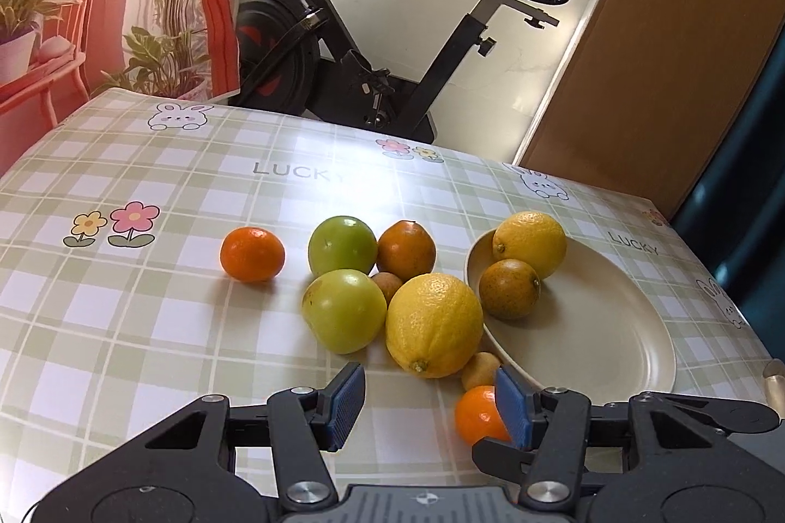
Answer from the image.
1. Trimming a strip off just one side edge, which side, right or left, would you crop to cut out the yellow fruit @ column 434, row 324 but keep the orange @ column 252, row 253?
Right.
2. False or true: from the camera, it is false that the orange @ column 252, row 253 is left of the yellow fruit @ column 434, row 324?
False.
